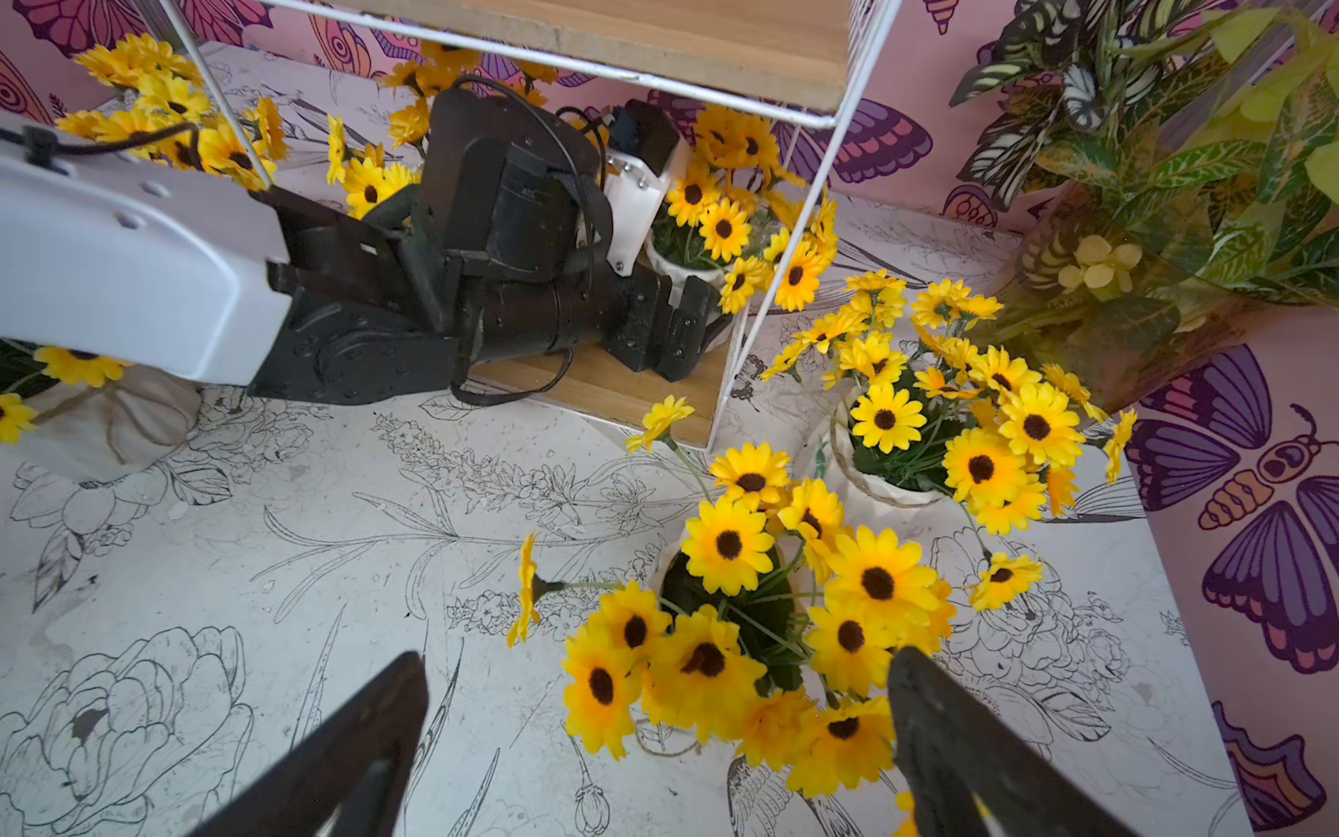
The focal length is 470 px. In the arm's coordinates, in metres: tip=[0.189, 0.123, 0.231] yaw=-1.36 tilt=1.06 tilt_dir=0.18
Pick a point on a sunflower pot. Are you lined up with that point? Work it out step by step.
Sunflower pot: pixel (109, 431)
Where the gripper would land if it went straight down: (646, 709)
Offset right in the image ≈ -0.348 m
Offset up in the image ≈ 0.144 m
Image right, in the arm's axes = (cos(yaw), sin(yaw)) = (cos(-1.36), sin(-1.36)) = (0.209, -0.978)
Image up, in the arm's axes = (-sin(yaw), cos(yaw)) = (0.978, 0.209)
Move = offset right * image right + offset up * image up = -0.348 * (0.209, -0.978) + 0.144 * (0.978, 0.209) = (0.068, 0.370) m
New position = tip + move = (0.189, 0.123) + (0.068, 0.370) = (0.257, 0.493) m
Distance to move = sqrt(0.068^2 + 0.370^2) = 0.376 m
Lined up (within 0.02 m)? 0.376 >= 0.02, so no
